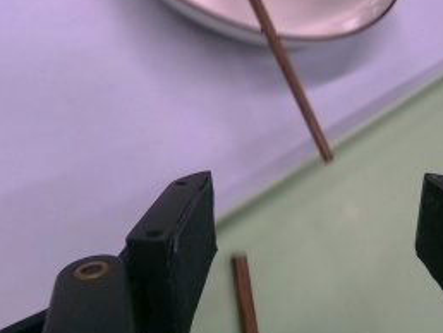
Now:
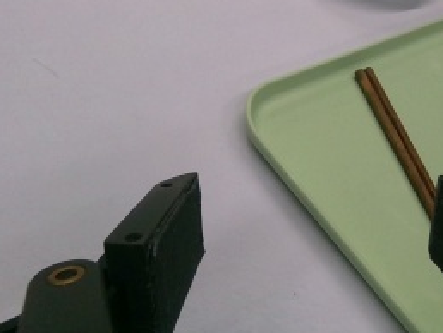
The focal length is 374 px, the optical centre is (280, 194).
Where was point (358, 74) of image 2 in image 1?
hidden
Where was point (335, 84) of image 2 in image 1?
hidden
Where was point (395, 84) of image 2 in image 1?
[269, 276]
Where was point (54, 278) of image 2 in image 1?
on the gripper
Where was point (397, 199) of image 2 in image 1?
out of view
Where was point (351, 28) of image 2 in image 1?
[216, 140]
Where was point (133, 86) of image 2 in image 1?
out of view
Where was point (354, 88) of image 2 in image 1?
hidden
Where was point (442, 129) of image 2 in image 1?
out of view
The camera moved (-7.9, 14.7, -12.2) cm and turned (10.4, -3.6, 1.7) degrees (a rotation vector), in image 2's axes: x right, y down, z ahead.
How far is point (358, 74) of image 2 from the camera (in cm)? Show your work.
In image 1: hidden, so can't triangulate
Depth by eye ~ 26.7 cm
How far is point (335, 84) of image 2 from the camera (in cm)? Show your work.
In image 1: hidden, so can't triangulate
Depth by eye ~ 25.9 cm
